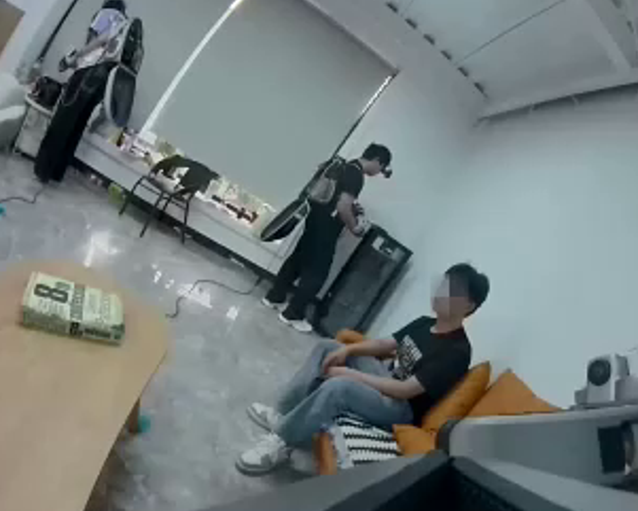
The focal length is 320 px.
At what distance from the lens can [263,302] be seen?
289.2cm

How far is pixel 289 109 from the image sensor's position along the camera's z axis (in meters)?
3.231

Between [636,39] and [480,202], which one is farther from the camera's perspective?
[480,202]

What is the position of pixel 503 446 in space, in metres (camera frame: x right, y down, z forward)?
(0.068, 0.077, 0.098)

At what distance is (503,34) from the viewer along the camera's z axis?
2.092 meters

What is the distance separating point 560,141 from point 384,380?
201.6 centimetres

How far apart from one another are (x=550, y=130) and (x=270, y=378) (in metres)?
2.619

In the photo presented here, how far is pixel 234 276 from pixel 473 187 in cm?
231.3

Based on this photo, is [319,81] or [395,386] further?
[319,81]

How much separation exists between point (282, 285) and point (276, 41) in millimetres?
2382

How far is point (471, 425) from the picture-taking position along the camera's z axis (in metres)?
0.109

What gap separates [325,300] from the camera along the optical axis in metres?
2.934

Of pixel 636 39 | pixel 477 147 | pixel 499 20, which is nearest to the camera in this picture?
pixel 636 39

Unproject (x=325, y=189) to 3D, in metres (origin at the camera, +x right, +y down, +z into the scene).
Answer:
(0.038, -0.499, 2.511)

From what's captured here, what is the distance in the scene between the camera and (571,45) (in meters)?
1.609

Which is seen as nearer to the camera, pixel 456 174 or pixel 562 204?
pixel 562 204

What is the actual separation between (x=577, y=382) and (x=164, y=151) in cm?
380.6

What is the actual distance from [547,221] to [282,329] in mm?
2067

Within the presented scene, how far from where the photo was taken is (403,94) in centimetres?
311.8

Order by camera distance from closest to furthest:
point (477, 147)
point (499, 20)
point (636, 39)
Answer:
1. point (636, 39)
2. point (499, 20)
3. point (477, 147)

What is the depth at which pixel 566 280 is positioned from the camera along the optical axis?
119.0 centimetres

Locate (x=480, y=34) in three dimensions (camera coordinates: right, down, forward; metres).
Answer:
(1.230, -2.012, 2.324)

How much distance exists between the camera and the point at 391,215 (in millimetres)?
3277
